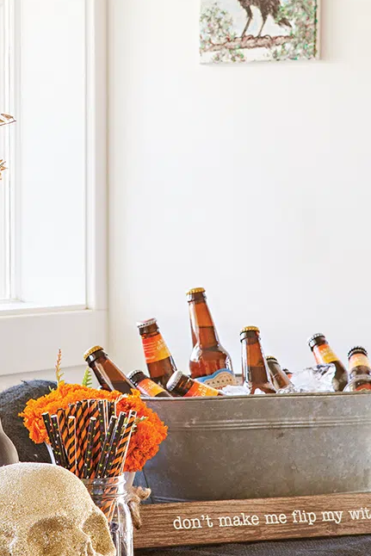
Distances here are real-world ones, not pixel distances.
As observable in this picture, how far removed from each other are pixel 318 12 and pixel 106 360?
0.93 m

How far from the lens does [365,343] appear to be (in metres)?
2.06

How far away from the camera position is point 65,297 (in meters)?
2.28

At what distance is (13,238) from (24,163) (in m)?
0.16

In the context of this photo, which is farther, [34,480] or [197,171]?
[197,171]

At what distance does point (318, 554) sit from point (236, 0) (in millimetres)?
1183

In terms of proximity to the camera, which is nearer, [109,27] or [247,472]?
[247,472]

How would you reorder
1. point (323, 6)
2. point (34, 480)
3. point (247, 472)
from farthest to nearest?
point (323, 6) > point (247, 472) > point (34, 480)

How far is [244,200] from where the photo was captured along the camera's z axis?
215 centimetres

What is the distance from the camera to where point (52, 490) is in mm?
936

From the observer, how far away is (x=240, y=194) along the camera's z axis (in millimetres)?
2152

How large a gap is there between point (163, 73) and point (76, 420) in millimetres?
1265

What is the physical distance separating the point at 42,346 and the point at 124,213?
0.34m

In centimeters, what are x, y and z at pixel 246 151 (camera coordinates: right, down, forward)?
(12, -25, 214)

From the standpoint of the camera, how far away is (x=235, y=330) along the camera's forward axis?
7.06ft

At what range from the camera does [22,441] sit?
1.63 metres

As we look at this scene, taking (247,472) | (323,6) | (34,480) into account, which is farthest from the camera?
(323,6)

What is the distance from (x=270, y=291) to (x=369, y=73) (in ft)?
1.49

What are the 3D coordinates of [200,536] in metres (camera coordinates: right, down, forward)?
(0.02, 0.31, 1.34)

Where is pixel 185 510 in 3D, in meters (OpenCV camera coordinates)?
(0.00, 0.28, 1.35)

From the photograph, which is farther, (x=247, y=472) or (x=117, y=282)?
(x=117, y=282)

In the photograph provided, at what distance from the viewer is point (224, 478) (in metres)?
1.43

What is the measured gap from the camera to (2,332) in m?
2.01
